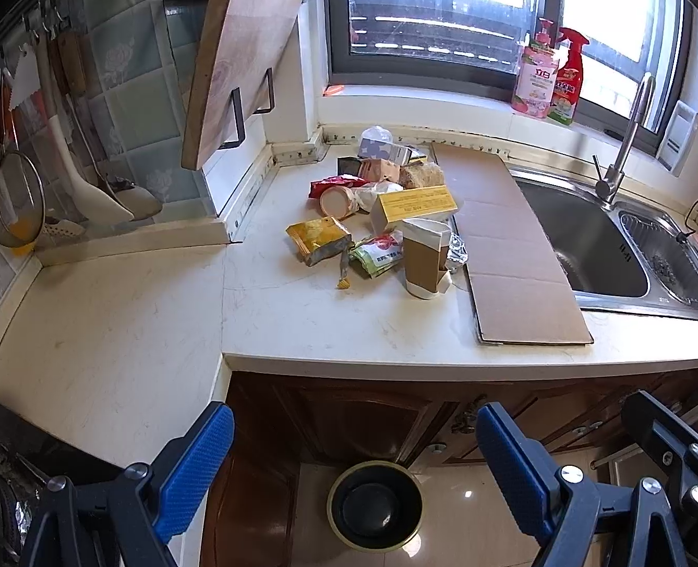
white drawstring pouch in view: no
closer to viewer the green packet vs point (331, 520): the green packet
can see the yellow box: yes
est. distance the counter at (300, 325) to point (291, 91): 45.3 centimeters
